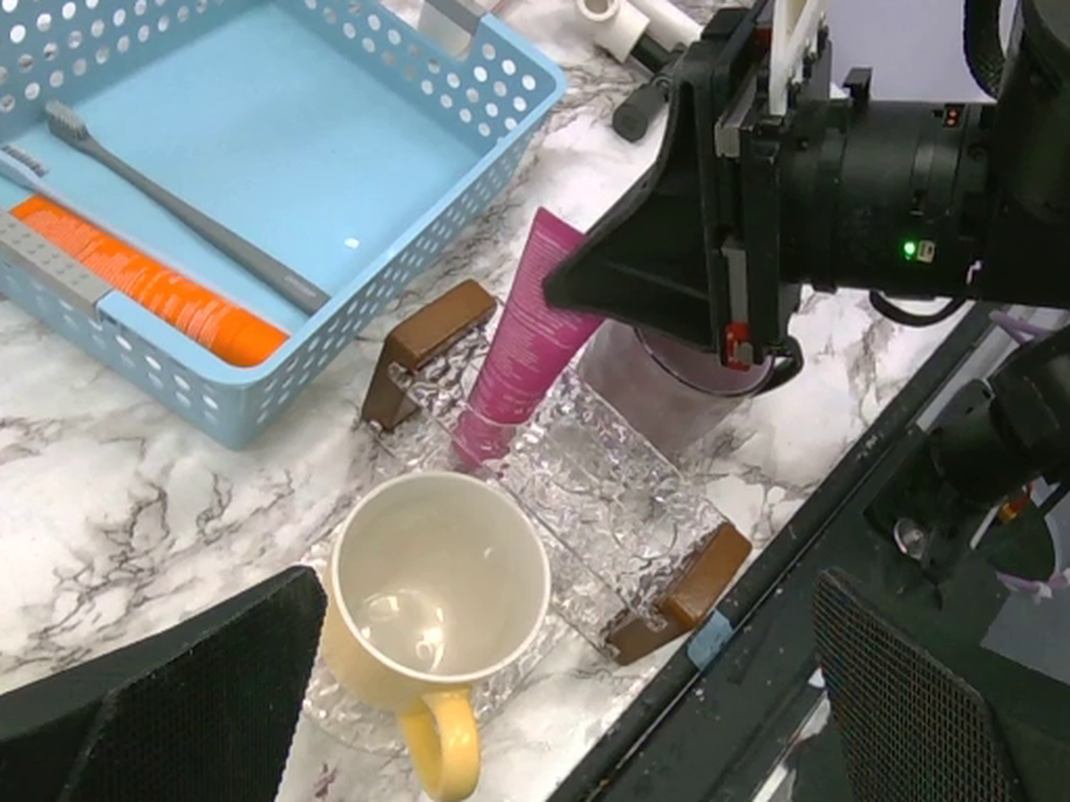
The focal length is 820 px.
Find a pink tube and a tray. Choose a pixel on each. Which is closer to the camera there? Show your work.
Pink tube: at (538, 339), depth ≈ 33.8 cm
Tray: at (272, 97), depth ≈ 49.0 cm
Comparison: 33.8 < 49.0
Closer to the camera: pink tube
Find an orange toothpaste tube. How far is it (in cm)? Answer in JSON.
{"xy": [199, 312], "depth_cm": 38.3}
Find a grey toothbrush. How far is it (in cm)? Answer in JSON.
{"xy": [67, 128], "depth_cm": 41.4}
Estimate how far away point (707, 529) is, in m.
0.398
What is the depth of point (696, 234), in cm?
27.9
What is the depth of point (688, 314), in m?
0.304
